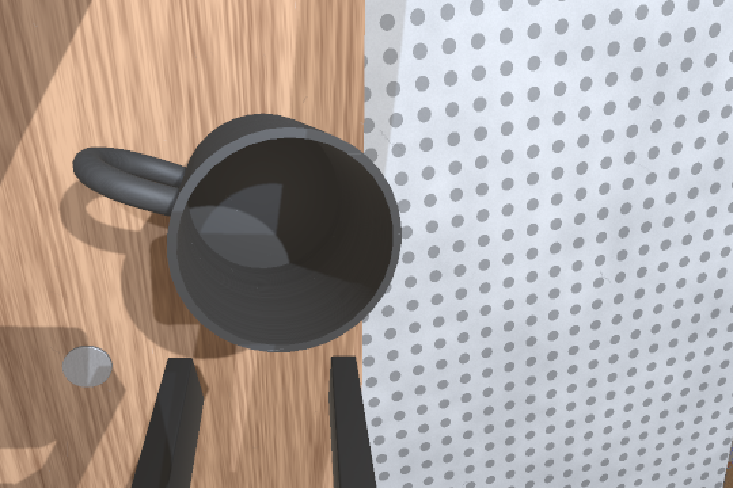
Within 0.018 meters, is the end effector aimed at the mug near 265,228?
No
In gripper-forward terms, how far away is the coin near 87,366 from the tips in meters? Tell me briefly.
Looks like 0.067 meters.
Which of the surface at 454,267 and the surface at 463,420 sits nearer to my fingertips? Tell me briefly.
I'd say the surface at 454,267.
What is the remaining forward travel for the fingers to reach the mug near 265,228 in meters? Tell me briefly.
That'd be 0.107 meters.
